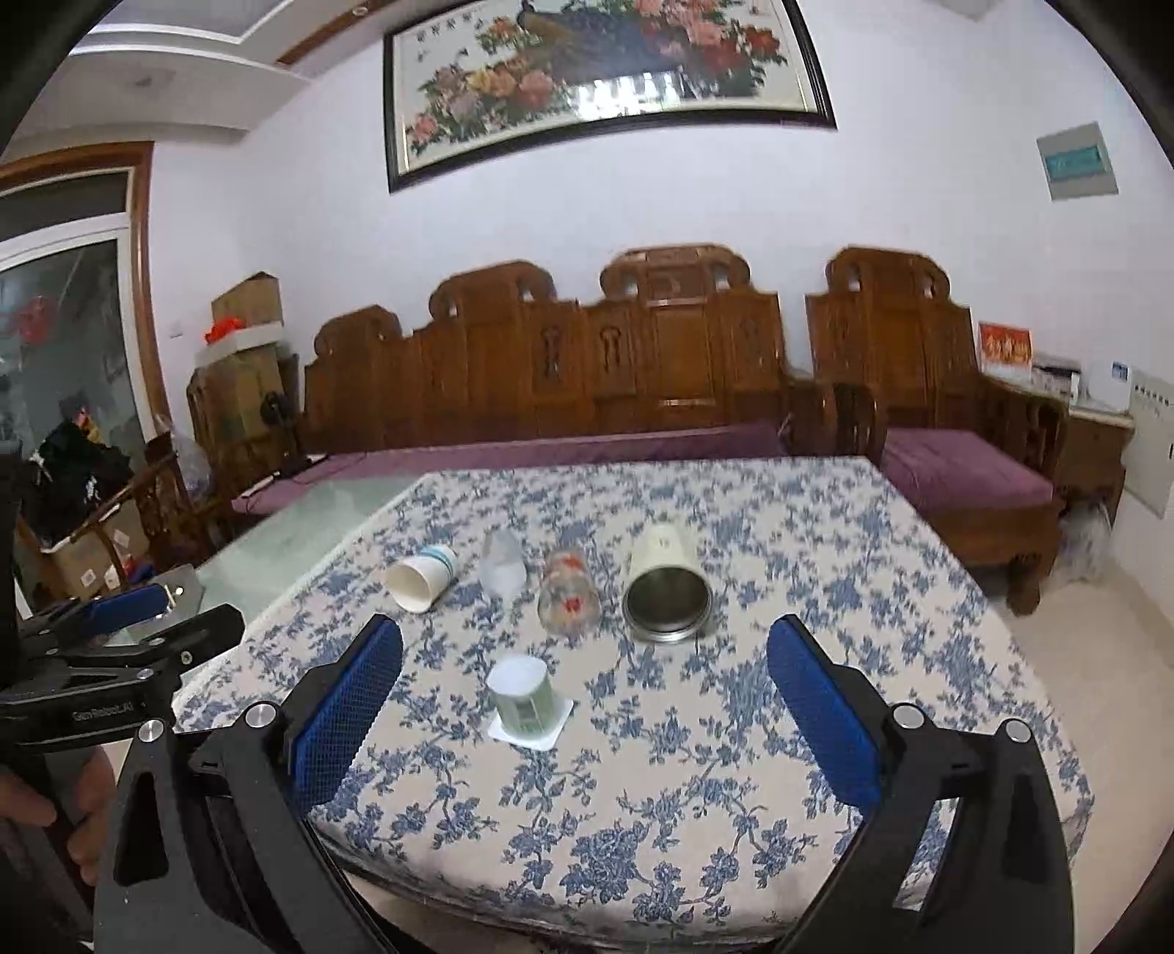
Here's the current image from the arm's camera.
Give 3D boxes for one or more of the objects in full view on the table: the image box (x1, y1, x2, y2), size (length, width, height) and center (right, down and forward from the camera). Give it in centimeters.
1. white paper cup: [486, 655, 561, 739], [5.0, 4.0, 6.1], [-5.1, 18.7, 34.1] cm

